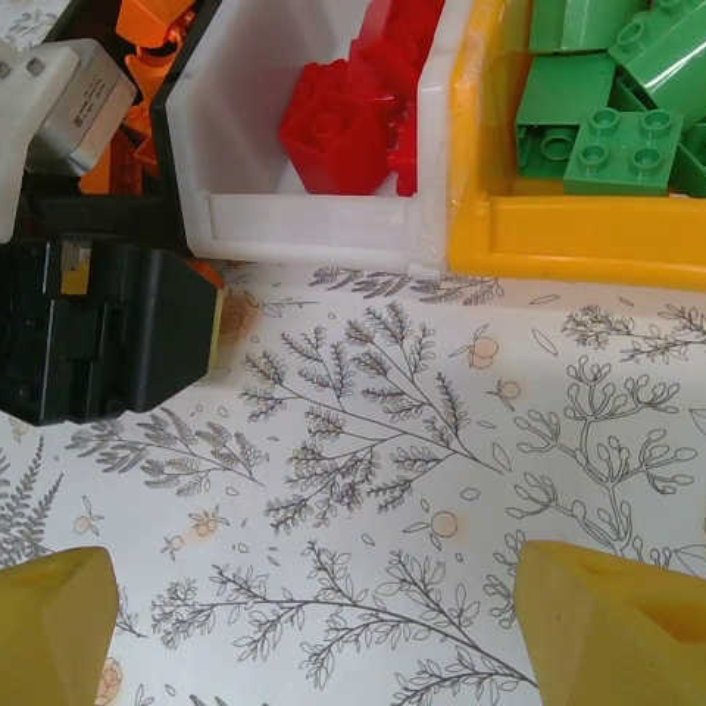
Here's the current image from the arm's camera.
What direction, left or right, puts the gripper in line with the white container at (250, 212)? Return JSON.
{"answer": "left"}
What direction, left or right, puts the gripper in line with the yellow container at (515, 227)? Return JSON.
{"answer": "right"}
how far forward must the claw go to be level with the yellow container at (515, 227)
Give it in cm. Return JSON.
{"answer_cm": 12.5}
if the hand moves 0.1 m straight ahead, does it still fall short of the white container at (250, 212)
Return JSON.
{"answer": true}
